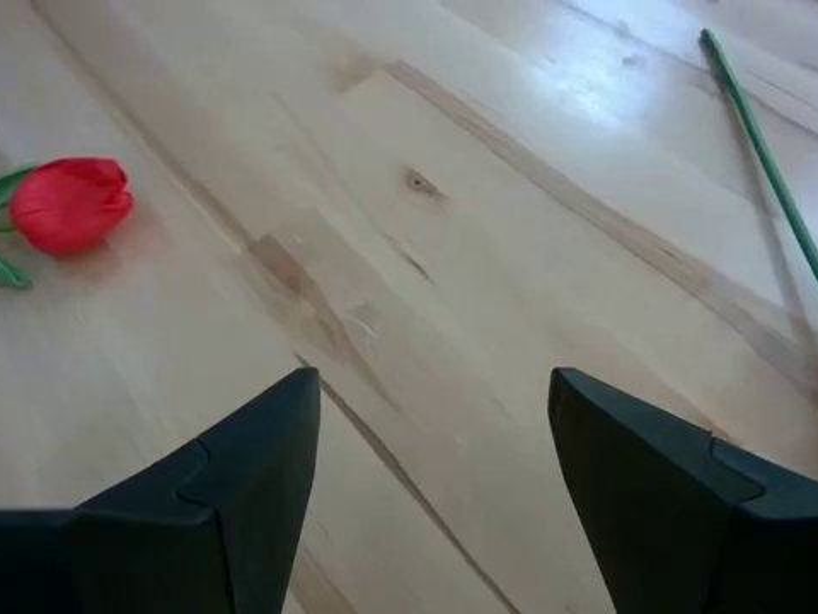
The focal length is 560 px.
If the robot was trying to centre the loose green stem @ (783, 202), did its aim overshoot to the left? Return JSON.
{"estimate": "yes"}
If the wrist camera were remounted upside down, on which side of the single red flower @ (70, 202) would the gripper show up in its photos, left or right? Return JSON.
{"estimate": "left"}
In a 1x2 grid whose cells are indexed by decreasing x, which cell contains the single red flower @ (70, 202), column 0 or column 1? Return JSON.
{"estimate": "column 1"}
